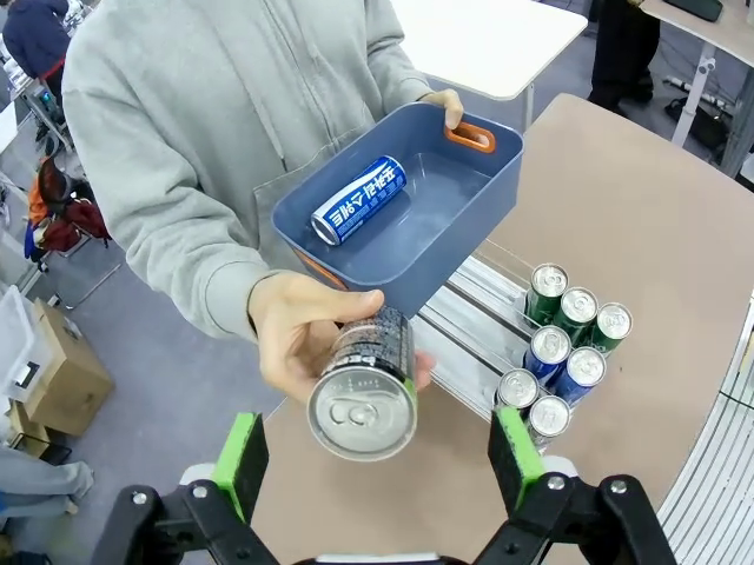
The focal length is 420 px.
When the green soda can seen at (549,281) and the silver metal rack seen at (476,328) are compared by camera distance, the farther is the silver metal rack.
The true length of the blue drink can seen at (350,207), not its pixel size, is 14.1 cm.
